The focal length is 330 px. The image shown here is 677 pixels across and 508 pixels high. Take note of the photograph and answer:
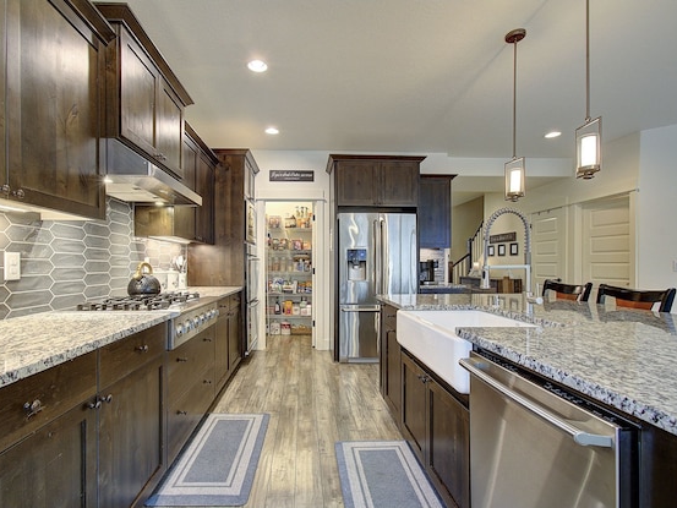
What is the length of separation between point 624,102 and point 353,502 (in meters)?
4.15

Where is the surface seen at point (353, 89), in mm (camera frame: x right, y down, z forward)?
(116, -1428, 2928)

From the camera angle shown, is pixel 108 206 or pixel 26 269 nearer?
pixel 26 269

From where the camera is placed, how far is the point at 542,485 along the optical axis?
0.89 metres

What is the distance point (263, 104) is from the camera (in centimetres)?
314

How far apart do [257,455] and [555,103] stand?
3.95 metres

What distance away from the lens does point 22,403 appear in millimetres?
810

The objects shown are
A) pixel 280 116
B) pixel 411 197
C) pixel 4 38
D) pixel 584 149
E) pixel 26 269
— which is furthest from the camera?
pixel 411 197

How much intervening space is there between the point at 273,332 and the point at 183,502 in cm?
375

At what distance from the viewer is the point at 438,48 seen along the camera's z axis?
93.9 inches

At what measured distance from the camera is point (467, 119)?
12.0 feet

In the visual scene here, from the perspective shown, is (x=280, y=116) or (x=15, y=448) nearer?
(x=15, y=448)

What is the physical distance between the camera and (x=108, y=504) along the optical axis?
1.17m

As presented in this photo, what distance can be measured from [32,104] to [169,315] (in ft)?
3.35

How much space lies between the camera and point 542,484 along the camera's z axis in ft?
2.91

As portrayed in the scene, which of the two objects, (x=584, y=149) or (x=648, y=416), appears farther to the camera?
(x=584, y=149)

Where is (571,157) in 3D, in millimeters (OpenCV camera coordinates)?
(3407, -1429, 5188)

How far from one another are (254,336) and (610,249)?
4.92 meters

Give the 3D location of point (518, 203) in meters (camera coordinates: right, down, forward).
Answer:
(3.36, -0.95, 6.56)

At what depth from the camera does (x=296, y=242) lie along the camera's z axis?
5.35 m

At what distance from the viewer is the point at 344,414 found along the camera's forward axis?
2.61m

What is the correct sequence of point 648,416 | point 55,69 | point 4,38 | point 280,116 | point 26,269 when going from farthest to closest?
point 280,116
point 26,269
point 55,69
point 4,38
point 648,416

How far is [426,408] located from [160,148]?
2.13 metres
